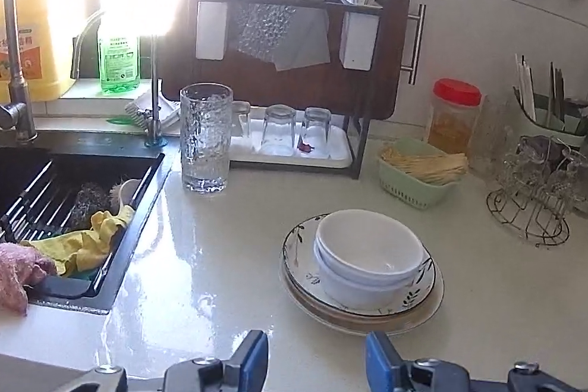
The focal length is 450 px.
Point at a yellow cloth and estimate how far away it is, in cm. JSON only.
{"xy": [75, 252], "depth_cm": 60.3}
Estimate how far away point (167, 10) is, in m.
0.648
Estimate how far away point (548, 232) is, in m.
0.727
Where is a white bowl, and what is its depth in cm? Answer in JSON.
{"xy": [346, 292], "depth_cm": 46.8}
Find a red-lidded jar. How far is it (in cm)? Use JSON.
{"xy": [455, 102], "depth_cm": 76.8}
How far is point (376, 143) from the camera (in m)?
0.905
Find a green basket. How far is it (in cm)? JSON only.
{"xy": [396, 182], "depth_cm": 71.0}
